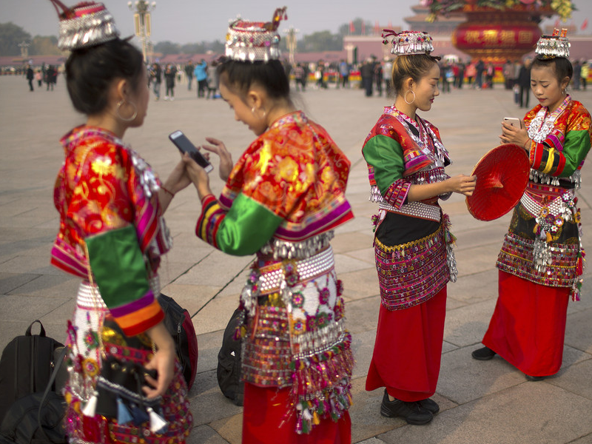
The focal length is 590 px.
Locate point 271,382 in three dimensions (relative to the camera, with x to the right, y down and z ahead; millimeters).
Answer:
(-77, 521, 1928)

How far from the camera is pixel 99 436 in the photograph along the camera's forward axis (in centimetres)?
175

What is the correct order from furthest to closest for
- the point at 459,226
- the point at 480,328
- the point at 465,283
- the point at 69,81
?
the point at 459,226 → the point at 465,283 → the point at 480,328 → the point at 69,81

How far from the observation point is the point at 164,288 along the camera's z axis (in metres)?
4.69

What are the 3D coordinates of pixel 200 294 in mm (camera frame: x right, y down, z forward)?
(-721, 548, 4554)

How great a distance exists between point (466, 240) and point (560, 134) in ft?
9.73

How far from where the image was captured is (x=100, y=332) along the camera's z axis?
169cm

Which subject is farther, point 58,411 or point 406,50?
point 406,50

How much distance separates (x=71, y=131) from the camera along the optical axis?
1.67 meters

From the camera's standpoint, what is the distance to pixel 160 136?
13.2 m

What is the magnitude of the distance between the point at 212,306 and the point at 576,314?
2.61m

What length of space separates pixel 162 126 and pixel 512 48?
2171 cm

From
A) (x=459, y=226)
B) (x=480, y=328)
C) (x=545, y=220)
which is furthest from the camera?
(x=459, y=226)

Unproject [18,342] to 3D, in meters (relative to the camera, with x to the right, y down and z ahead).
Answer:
(-1.14, 0.49, 2.50)

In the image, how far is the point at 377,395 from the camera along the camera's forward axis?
3.21m

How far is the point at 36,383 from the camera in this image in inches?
97.1

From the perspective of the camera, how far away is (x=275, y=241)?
184 cm

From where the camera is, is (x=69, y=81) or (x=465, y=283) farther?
(x=465, y=283)

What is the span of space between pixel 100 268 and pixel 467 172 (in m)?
7.82

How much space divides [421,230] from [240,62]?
4.33 feet

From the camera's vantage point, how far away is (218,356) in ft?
10.3

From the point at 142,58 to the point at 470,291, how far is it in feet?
11.7

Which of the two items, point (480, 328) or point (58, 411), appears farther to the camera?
point (480, 328)
